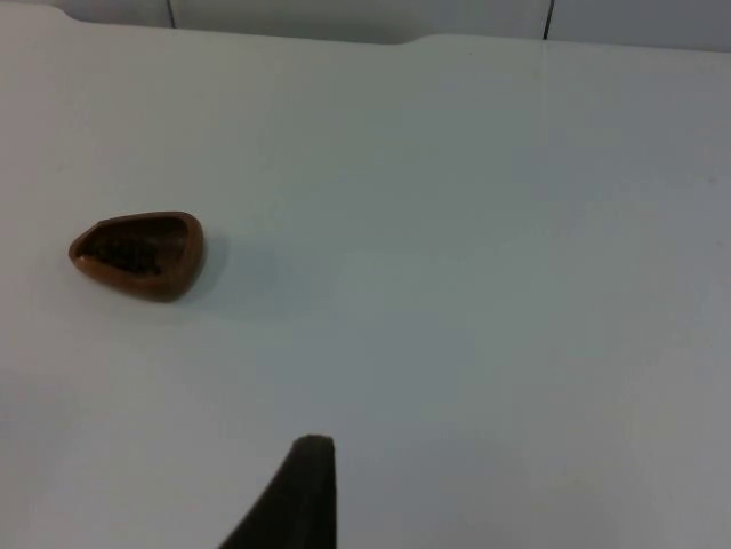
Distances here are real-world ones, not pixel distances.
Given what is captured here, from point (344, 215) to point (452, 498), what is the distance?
246 mm

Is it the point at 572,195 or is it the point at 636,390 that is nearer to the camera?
the point at 636,390

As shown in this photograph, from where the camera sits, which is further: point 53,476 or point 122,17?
point 122,17

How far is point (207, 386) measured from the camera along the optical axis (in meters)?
0.45

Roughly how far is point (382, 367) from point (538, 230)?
0.18 metres

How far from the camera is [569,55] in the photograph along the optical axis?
705 millimetres

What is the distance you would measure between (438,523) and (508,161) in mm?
328

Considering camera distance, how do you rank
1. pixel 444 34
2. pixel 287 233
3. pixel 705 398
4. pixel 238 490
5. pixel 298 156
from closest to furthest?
1. pixel 238 490
2. pixel 705 398
3. pixel 287 233
4. pixel 298 156
5. pixel 444 34

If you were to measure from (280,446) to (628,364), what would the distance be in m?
0.23

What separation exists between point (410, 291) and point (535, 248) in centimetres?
10.5

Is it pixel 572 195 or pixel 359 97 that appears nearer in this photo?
pixel 572 195

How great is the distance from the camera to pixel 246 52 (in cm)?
71.1

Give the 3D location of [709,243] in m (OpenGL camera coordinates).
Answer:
(0.261, 0.039, -0.532)

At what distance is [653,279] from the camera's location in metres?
0.51

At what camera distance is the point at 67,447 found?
1.384 ft

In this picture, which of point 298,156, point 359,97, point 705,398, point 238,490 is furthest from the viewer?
point 359,97

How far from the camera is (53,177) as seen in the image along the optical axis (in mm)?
583

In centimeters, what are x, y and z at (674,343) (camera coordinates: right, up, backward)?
(20.7, -3.3, -47.0)

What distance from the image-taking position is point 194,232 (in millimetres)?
499

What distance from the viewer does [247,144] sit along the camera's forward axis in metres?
0.61

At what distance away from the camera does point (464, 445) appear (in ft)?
1.38

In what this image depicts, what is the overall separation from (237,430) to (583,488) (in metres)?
0.21

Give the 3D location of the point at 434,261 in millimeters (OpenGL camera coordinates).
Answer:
(53, 25, -521)
